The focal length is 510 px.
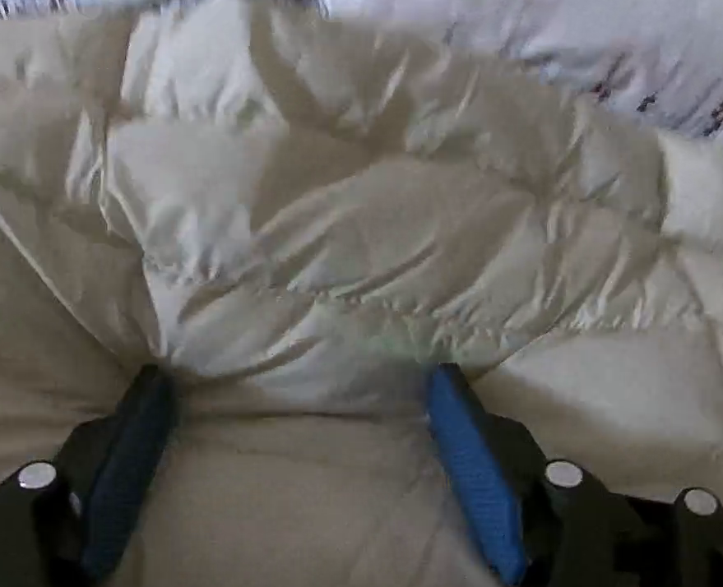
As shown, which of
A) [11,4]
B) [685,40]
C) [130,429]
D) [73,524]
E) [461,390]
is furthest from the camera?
[11,4]

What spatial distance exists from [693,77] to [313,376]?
322 mm

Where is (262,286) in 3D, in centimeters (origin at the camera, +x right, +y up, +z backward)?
(-2.3, 0.2, -11.4)

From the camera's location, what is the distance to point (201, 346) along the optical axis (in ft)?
0.362

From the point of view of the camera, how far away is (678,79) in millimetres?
267

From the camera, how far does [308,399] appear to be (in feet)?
0.379

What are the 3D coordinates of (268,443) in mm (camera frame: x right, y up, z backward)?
(-21, -35, -111)

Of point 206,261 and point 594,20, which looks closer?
point 206,261

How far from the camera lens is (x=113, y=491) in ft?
0.234

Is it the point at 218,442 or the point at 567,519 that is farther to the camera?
the point at 218,442

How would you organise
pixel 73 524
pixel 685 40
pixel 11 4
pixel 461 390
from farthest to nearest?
pixel 11 4, pixel 685 40, pixel 461 390, pixel 73 524

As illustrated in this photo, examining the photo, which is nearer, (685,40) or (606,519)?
(606,519)

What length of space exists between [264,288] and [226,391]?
26 mm

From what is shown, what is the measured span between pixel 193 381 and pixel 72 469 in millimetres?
44

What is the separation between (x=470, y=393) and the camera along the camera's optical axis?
0.107 metres

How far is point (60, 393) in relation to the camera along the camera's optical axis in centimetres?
10.4

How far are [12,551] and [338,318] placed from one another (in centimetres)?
8.4

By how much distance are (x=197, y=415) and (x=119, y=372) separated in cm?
2.3

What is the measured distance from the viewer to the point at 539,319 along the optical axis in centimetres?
13.1

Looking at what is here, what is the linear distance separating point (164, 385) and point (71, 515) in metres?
0.043

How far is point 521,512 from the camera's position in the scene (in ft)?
0.238

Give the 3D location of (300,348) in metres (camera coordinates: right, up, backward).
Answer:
(-0.014, -0.013, -0.114)

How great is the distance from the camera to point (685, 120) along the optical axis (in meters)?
0.291
